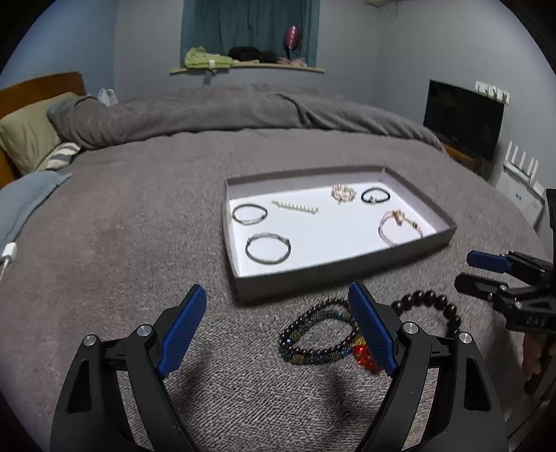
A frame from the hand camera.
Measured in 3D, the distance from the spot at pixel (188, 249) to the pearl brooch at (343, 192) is 250 mm.
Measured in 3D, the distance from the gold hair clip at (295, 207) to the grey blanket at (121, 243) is 249 mm.
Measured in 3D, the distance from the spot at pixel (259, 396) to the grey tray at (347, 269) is 131 mm.
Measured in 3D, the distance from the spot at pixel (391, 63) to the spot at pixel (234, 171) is 2398 mm.
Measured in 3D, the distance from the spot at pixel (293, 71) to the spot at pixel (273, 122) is 1736 mm.
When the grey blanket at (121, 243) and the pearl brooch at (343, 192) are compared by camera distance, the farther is the pearl brooch.
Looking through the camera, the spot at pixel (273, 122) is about 674 mm away.
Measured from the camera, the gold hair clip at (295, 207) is 302 mm away.
